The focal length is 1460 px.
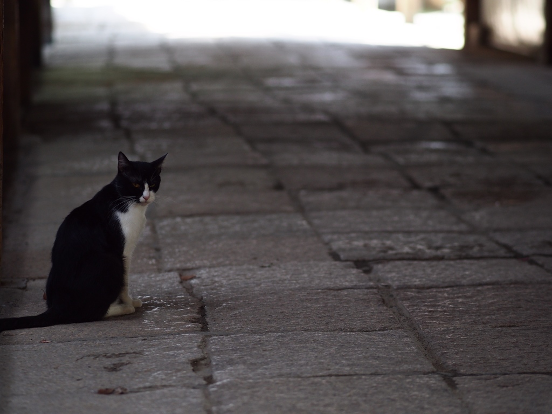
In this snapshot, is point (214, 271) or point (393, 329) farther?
point (214, 271)

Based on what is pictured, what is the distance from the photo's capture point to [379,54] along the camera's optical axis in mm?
22422

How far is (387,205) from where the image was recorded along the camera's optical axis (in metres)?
8.82

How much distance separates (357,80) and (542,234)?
10.5 m

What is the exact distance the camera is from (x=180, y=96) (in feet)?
51.5

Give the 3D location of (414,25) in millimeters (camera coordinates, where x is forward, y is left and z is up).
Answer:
(30078, -2856, 3747)

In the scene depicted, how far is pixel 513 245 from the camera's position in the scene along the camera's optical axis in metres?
7.39

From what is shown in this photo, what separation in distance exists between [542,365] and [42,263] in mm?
2865

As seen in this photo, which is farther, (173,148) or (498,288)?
(173,148)

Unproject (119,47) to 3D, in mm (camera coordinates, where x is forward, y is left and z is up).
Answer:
(23078, 2474, 2525)

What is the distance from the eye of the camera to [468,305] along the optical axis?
571 centimetres

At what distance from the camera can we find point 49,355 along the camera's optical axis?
462 centimetres

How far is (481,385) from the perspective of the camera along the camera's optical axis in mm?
4348

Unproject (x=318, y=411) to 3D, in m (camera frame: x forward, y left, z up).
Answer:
(4.00, -0.12, -0.56)

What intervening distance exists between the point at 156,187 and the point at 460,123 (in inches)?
324

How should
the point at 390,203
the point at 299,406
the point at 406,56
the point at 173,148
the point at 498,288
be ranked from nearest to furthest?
1. the point at 299,406
2. the point at 498,288
3. the point at 390,203
4. the point at 173,148
5. the point at 406,56

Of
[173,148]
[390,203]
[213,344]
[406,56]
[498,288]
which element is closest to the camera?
[213,344]

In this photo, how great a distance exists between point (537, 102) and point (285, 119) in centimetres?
335

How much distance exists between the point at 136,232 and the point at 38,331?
56 cm

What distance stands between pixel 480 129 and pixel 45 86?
5.91 m

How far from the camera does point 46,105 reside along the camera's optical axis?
14.8 meters

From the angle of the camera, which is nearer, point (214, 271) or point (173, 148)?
point (214, 271)

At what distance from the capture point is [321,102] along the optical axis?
50.3 ft
